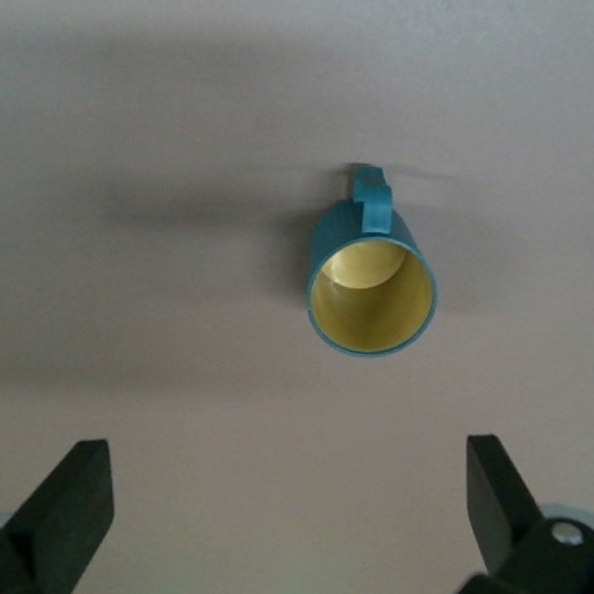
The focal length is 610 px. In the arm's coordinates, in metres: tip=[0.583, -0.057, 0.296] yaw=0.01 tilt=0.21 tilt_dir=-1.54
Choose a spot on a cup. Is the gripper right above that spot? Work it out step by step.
Cup: pixel (371, 284)
Where the gripper would land: (311, 178)
Gap right in the picture: about 0.045 m
Gap up in the picture: about -0.083 m
Picture right, in the arm's axes = (cos(yaw), sin(yaw)) = (cos(0.01), sin(0.01)) = (1.000, 0.010)
Picture up, in the arm's axes = (-sin(yaw), cos(yaw)) = (-0.010, 1.000)
Move = gap right * picture right + gap up * picture up = 0.045 * (1.000, 0.010) + (-0.083) * (-0.010, 1.000) = (0.046, -0.083) m
New position = tip + move = (0.583, -0.057) + (0.046, -0.083) = (0.629, -0.140) m
Length of the move = sqrt(0.046^2 + (-0.083)^2) = 0.095 m
Lined up (within 0.02 m)? 0.095 >= 0.02, so no
